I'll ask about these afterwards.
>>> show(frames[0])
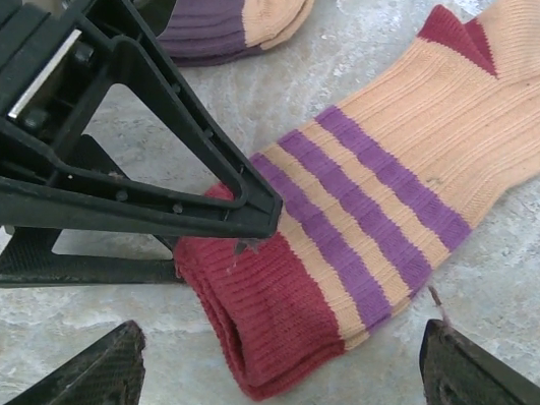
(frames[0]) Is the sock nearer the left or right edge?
Right

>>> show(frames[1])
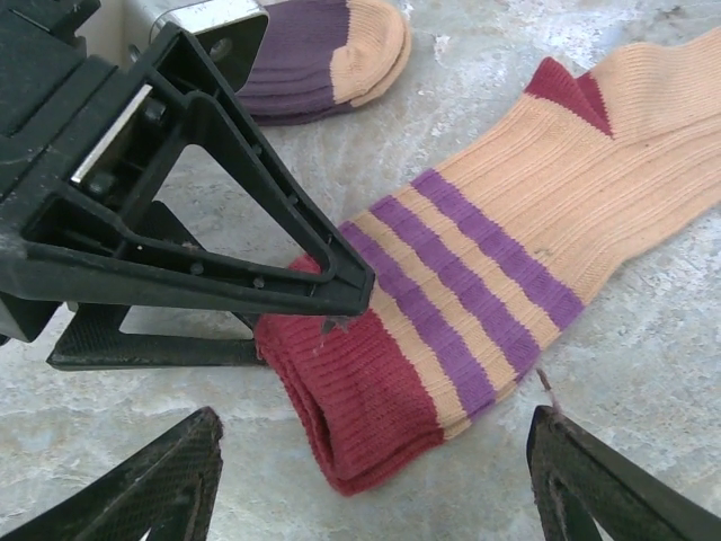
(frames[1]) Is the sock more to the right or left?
Right

